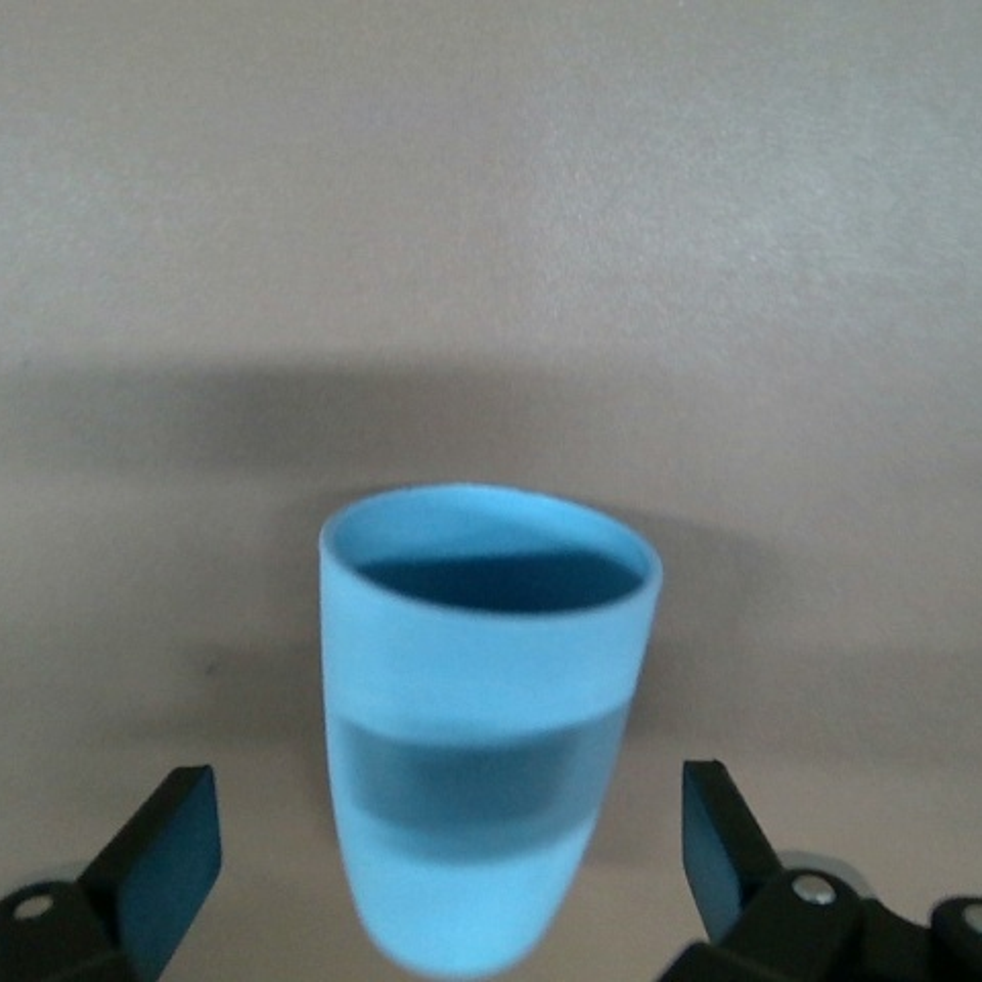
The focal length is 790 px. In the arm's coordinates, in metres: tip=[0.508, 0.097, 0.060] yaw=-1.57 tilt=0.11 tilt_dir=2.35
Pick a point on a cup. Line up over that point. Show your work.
Cup: pixel (485, 696)
Where the gripper would land: (452, 782)
Error right in the picture: about 0.008 m
Error up in the picture: about 0.020 m
Picture right, in the arm's axes = (cos(yaw), sin(yaw)) = (cos(-1.57), sin(-1.57)) = (0.001, -1.000)
Picture up, in the arm's axes = (-sin(yaw), cos(yaw)) = (1.000, 0.001)
Move = error right * picture right + error up * picture up = 0.008 * (0.001, -1.000) + 0.020 * (1.000, 0.001) = (0.020, -0.008) m
Target = tip + move = (0.508, 0.097) + (0.020, -0.008) = (0.528, 0.089) m
Length of the move = sqrt(0.020^2 + (-0.008)^2) = 0.022 m
Lined up already (within 0.02 m)? 0.022 >= 0.02, so no
